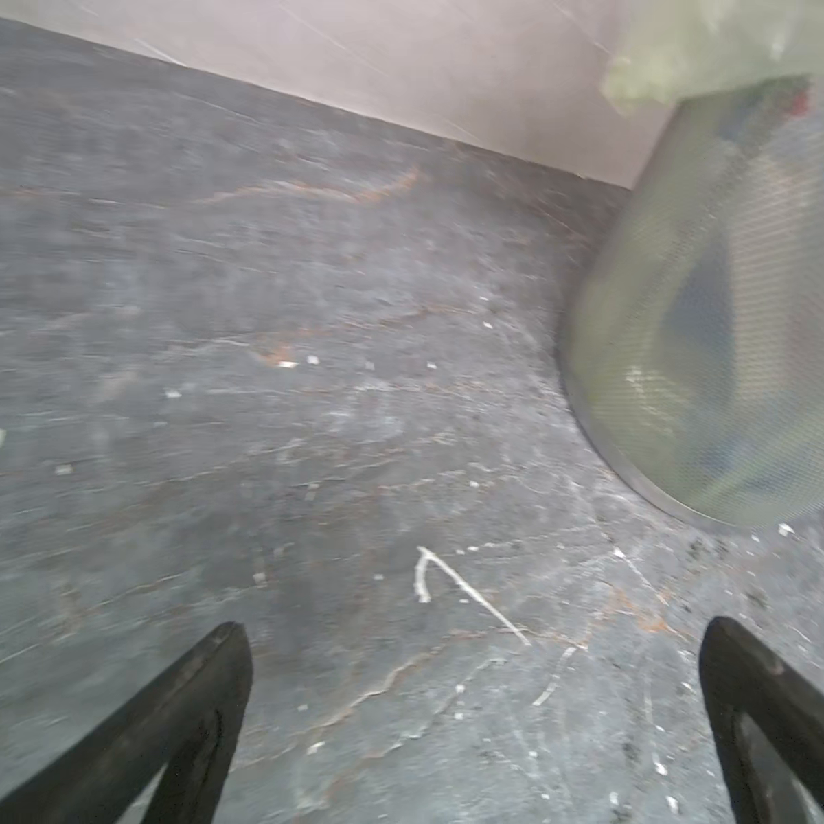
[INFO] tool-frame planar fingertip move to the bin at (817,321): 14.3 centimeters right; 2.6 centimeters up
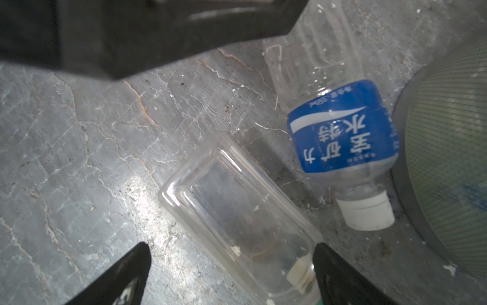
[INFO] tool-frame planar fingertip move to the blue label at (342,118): 7.0 centimeters right; 5.7 centimeters up
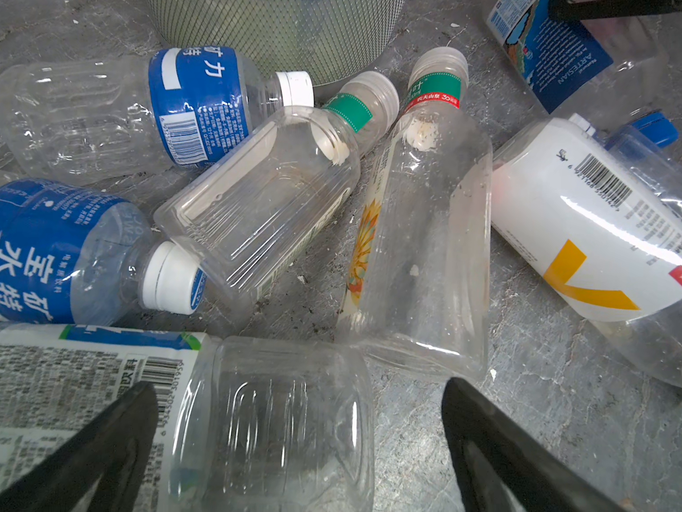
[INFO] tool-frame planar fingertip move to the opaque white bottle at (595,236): 15.5 centimeters right; 1.5 centimeters up
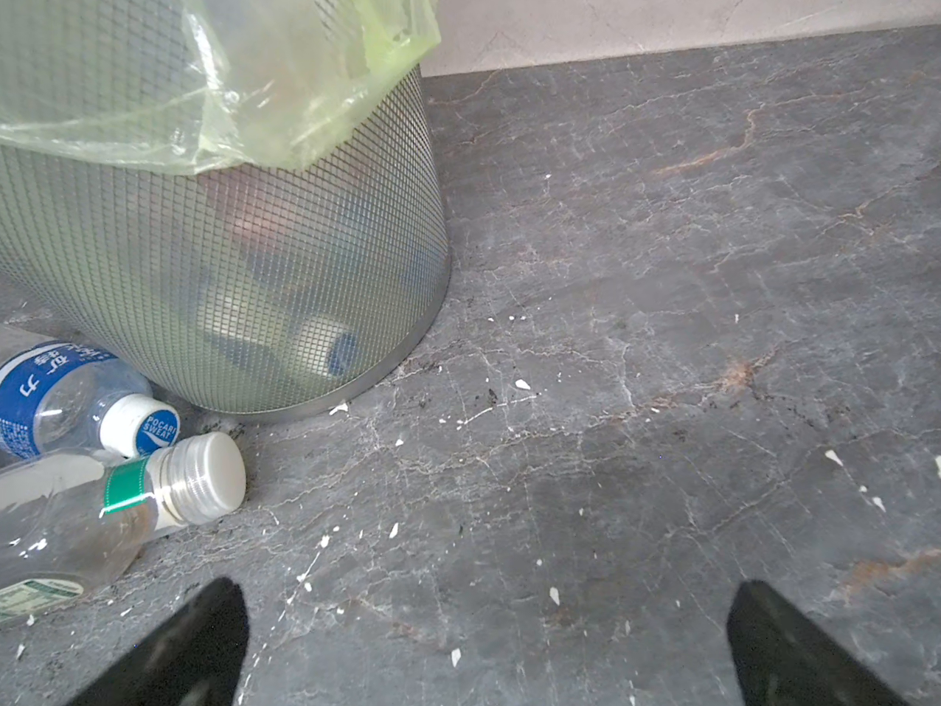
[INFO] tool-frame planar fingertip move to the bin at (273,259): 9.2 centimeters left; 1.1 centimeters up
